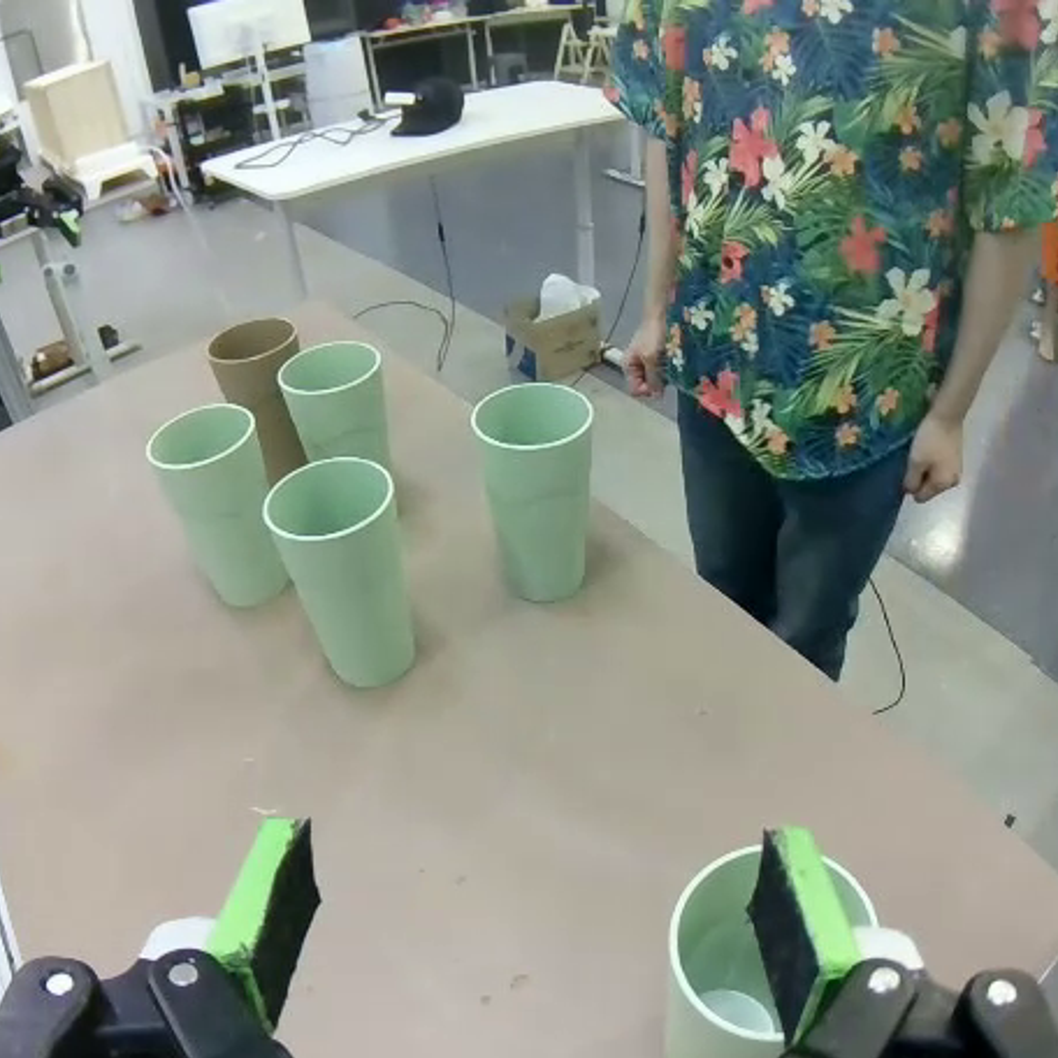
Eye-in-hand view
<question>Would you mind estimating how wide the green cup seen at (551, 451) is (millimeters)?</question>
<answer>Just about 74mm.</answer>
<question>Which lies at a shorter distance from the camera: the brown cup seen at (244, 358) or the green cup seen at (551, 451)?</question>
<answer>The green cup is closer to the camera.</answer>
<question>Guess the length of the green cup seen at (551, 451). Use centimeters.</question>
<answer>That's around 17.2cm.</answer>
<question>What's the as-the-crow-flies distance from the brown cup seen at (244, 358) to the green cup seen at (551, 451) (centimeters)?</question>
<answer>Roughly 38.4cm in a straight line.</answer>
